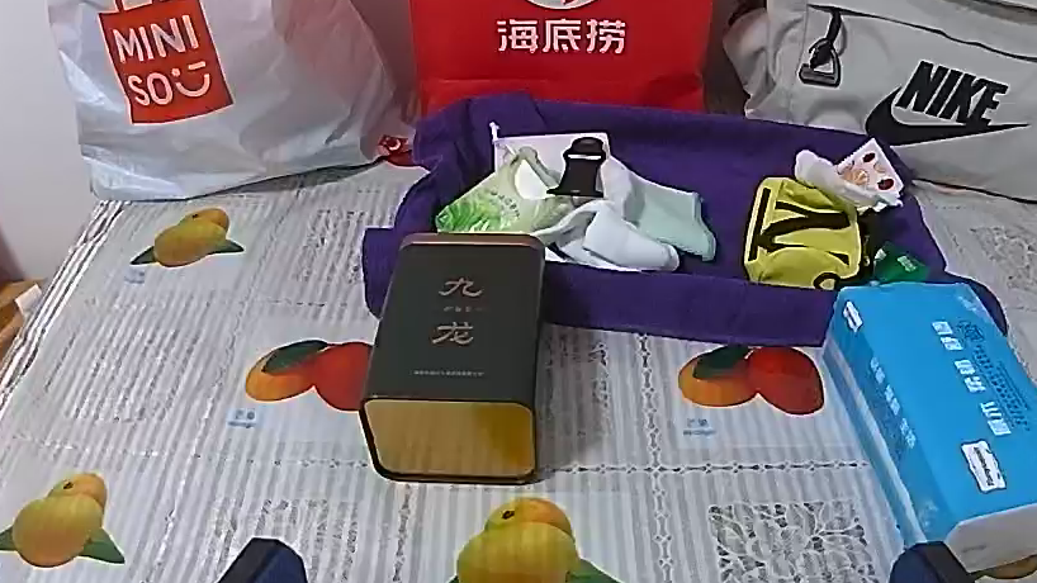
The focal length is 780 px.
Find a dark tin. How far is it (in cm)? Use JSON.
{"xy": [460, 356], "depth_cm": 35.0}
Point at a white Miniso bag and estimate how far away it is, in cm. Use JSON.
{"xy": [194, 14], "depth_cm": 41.7}
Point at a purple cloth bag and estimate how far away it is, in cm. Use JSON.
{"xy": [689, 312], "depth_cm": 44.5}
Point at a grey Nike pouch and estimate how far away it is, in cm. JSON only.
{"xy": [929, 77], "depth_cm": 55.4}
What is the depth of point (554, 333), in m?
0.453
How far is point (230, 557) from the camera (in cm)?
33.3
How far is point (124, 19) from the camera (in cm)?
41.3
